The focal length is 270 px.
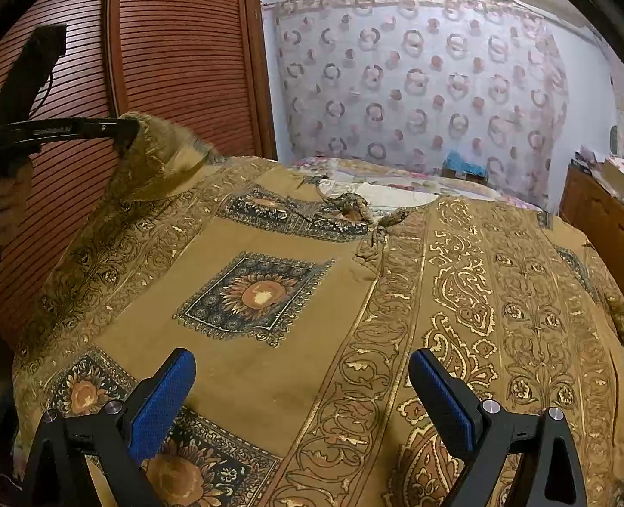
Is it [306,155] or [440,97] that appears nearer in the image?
[440,97]

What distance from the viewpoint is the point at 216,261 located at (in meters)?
0.267

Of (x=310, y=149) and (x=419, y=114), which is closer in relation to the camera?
(x=419, y=114)

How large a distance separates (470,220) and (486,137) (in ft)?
5.709

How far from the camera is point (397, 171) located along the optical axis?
1288 mm

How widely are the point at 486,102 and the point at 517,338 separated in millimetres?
1938

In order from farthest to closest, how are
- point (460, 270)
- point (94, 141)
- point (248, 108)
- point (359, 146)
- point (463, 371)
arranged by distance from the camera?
point (359, 146) → point (248, 108) → point (94, 141) → point (460, 270) → point (463, 371)

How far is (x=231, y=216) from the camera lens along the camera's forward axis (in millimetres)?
332

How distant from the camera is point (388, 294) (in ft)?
0.676

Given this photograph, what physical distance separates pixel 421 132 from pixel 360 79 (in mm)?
590

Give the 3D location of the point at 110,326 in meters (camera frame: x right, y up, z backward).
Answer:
(-0.192, -0.066, -0.196)

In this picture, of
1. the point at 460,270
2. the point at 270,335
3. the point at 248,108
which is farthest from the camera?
the point at 248,108

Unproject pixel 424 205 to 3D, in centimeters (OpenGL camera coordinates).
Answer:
(15.1, 6.6, -33.3)

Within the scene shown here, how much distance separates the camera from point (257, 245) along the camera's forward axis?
0.285 m

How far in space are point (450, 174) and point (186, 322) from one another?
183.3 centimetres

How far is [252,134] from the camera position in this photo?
125.6 centimetres

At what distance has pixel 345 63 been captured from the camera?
64.45 inches

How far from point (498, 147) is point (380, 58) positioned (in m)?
1.033

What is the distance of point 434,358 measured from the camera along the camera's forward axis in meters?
0.098

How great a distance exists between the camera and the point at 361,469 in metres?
0.100

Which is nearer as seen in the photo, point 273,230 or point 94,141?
point 273,230

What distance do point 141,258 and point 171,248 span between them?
0.042m

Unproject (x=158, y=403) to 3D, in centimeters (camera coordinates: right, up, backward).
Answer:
(-5.2, -5.0, -6.9)
